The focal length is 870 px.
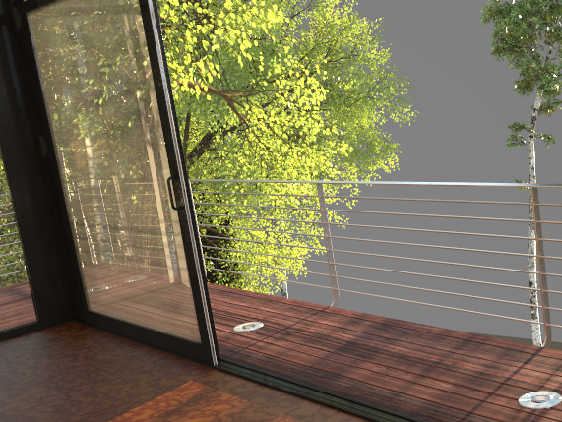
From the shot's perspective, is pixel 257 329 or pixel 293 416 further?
pixel 257 329

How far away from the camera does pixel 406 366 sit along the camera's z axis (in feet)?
13.1

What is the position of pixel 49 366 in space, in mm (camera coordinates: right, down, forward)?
(-1282, 874, 5039)

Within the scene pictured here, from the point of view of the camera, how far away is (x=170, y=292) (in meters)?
4.74

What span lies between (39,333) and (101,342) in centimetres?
68

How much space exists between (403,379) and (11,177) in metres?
3.14

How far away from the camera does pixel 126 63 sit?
15.0 feet

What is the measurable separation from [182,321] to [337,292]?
3.58ft

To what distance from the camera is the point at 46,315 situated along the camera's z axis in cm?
597

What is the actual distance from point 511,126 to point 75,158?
19.0 m

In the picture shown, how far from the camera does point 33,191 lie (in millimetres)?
5903

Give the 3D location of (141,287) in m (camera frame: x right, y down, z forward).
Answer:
(-0.78, 0.44, 5.04)

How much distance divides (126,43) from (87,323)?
2106mm

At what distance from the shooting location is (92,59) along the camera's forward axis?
4.91m

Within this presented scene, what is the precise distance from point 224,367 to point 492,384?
1.45m

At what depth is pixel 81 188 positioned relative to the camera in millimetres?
5441

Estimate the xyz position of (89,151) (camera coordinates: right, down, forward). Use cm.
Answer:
(-109, -34, 522)

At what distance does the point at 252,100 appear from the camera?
13105 millimetres

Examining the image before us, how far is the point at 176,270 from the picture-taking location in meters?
4.62

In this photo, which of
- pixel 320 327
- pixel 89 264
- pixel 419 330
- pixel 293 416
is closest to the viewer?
pixel 293 416

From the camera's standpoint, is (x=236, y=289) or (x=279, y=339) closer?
(x=279, y=339)

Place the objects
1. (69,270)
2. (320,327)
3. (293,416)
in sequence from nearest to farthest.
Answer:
(293,416) → (320,327) → (69,270)
